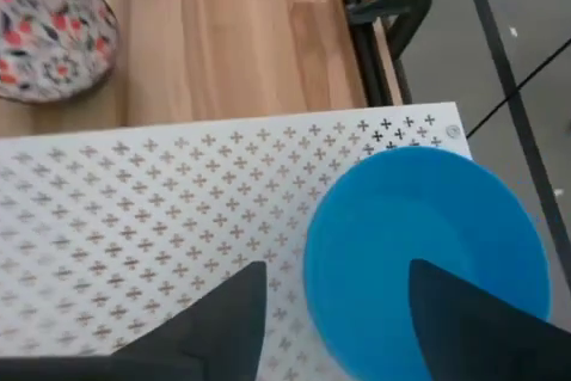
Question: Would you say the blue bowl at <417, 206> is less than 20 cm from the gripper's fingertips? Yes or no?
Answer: yes

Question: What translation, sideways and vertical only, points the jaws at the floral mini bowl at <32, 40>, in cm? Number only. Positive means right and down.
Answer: -25.3, -7.8

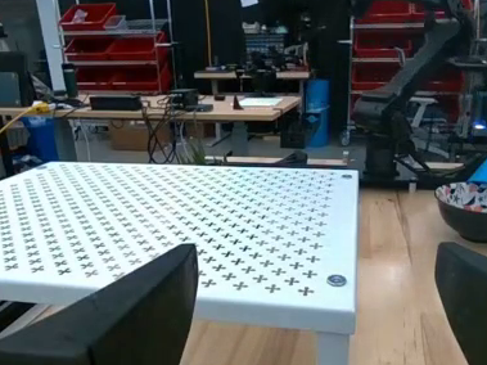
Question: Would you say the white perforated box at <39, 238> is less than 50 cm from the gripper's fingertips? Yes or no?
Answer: yes

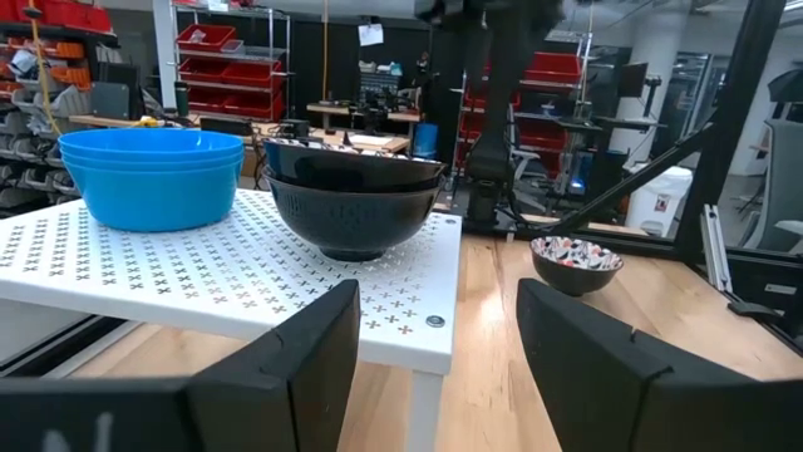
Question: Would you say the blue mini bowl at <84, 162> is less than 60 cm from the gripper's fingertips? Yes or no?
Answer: yes

